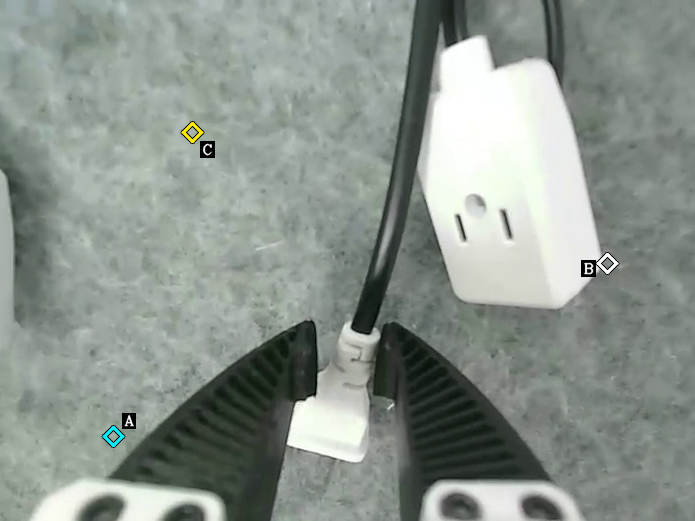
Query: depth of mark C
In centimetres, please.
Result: 12.4 centimeters.
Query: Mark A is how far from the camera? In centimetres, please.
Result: 14.8 centimeters.
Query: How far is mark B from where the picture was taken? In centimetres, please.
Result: 13.5 centimeters.
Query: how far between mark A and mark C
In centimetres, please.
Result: 9.4 centimeters.
